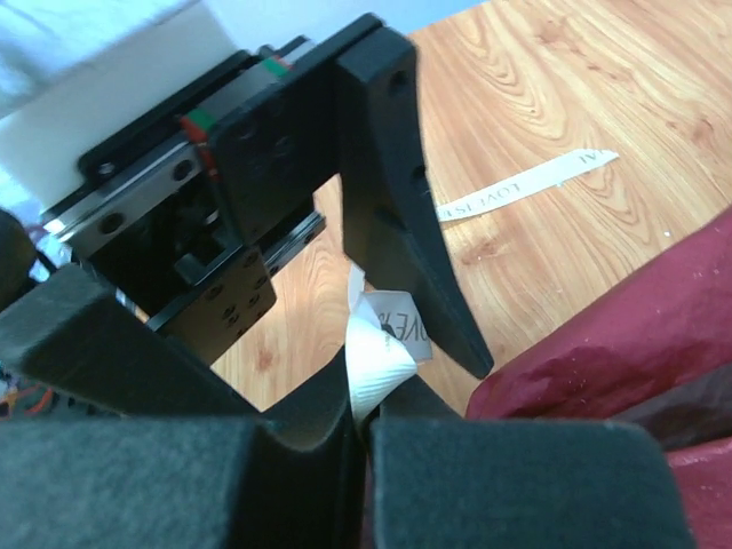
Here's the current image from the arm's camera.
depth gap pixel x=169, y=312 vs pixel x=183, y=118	3.2 cm
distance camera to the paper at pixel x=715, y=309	21.5 cm
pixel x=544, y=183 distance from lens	35.5 cm
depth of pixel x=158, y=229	13.9 cm
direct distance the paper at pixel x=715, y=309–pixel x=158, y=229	23.2 cm
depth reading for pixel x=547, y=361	23.2 cm
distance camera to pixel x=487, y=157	39.0 cm
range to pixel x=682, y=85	36.4 cm
